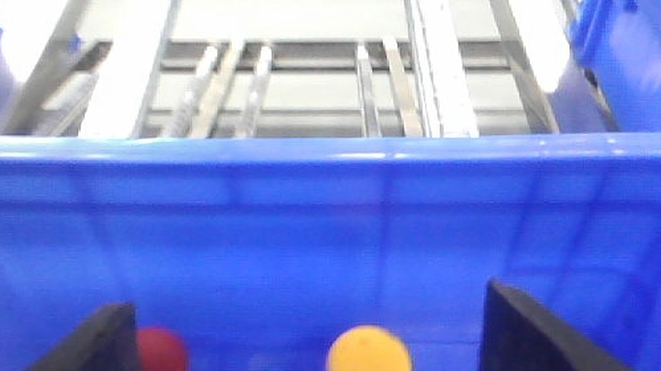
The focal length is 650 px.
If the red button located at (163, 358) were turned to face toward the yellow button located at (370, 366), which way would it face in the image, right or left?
right
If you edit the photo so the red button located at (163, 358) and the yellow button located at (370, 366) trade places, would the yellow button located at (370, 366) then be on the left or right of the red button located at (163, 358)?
left
